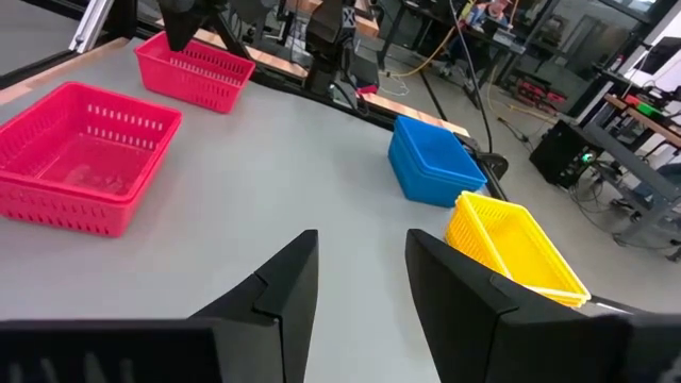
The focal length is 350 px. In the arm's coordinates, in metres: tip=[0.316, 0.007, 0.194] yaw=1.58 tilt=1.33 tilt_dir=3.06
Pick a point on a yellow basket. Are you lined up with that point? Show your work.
Yellow basket: pixel (504, 243)
Going straight down, the gripper lands: below the picture
Error right in the picture ~ 0.303 m
Error up in the picture ~ 0.279 m
Picture right, in the arm's axes = (cos(yaw), sin(yaw)) = (cos(1.58), sin(1.58)) = (-0.009, 1.000)
Picture up, in the arm's axes = (-sin(yaw), cos(yaw)) = (-1.000, -0.009)
Move = error right * picture right + error up * picture up = 0.303 * (-0.009, 1.000) + 0.279 * (-1.000, -0.009) = (-0.282, 0.300) m
Goal = tip + move = (0.316, 0.007) + (-0.282, 0.300) = (0.034, 0.307) m
Length of the move = sqrt((-0.282)**2 + 0.300**2) = 0.412 m
Lined up (within 0.02 m)? 0.412 >= 0.02, so no
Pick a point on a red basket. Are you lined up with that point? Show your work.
Red basket: pixel (83, 144)
Going straight down, the gripper lands: below the picture
Error right in the picture ~ -0.230 m
Error up in the picture ~ 0.243 m
Picture right, in the arm's axes = (cos(yaw), sin(yaw)) = (cos(1.58), sin(1.58)) = (-0.009, 1.000)
Picture up, in the arm's axes = (-sin(yaw), cos(yaw)) = (-1.000, -0.009)
Move = error right * picture right + error up * picture up = -0.230 * (-0.009, 1.000) + 0.243 * (-1.000, -0.009) = (-0.241, -0.232) m
Goal = tip + move = (0.316, 0.007) + (-0.241, -0.232) = (0.075, -0.225) m
Length of the move = sqrt((-0.241)**2 + (-0.232)**2) = 0.335 m
Lined up (within 0.02 m)? 0.335 >= 0.02, so no
